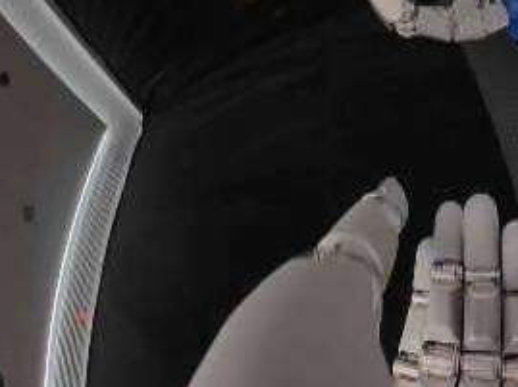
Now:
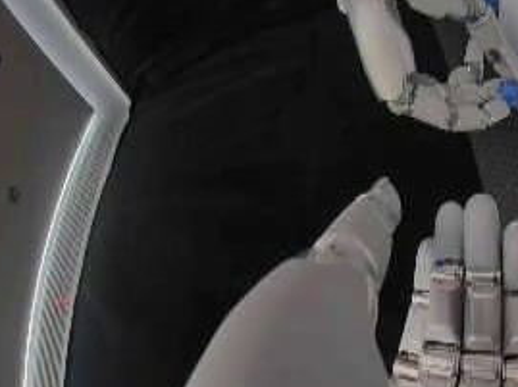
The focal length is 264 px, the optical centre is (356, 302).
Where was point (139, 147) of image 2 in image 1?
[151, 162]
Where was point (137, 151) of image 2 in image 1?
[149, 165]
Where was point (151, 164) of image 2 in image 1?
[164, 178]
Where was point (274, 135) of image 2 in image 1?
[290, 143]
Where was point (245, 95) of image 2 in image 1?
[257, 104]
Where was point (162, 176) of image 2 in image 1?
[176, 189]
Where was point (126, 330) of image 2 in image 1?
[145, 345]
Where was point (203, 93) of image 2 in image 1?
[214, 105]
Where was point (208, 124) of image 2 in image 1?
[221, 135]
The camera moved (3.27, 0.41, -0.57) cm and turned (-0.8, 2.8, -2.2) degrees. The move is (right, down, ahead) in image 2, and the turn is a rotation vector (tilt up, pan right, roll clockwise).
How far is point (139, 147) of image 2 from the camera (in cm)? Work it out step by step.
Same point in image 1: (151, 162)
Lens distortion: too large to triangulate
Depth by eye ≈ 104.7 cm
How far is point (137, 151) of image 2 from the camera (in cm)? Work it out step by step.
Same point in image 1: (149, 165)
Lens distortion: too large to triangulate
Depth by eye ≈ 104.3 cm
